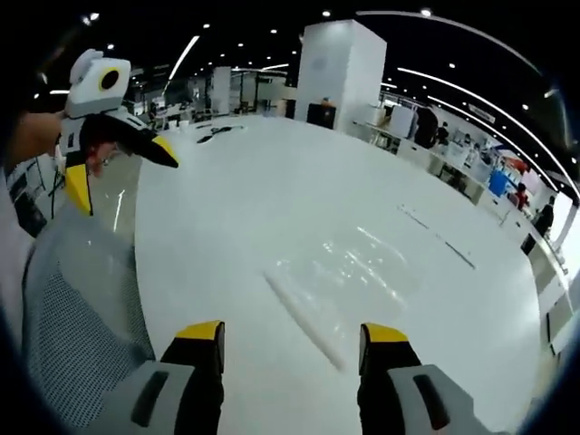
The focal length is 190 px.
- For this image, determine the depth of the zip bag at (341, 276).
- 26.8 cm
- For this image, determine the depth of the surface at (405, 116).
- 171.7 cm
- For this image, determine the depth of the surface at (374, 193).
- 48.5 cm
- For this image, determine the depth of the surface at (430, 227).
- 39.3 cm
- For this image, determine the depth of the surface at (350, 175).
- 56.0 cm
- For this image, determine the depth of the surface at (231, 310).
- 21.3 cm
